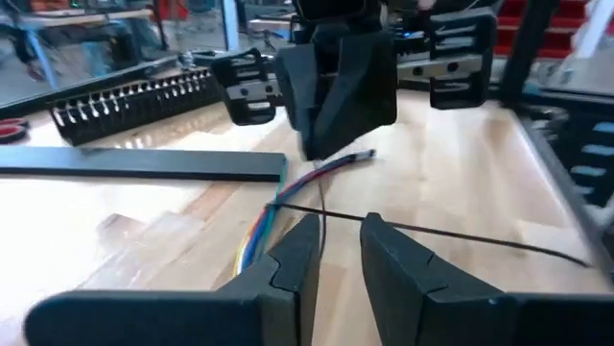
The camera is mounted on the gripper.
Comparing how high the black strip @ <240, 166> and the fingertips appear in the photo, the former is higher.
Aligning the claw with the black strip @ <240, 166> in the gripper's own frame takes 0.087m to the left and 0.052m down.
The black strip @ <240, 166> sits 0.251m from the gripper's fingertips.
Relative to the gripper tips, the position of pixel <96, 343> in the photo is lower.
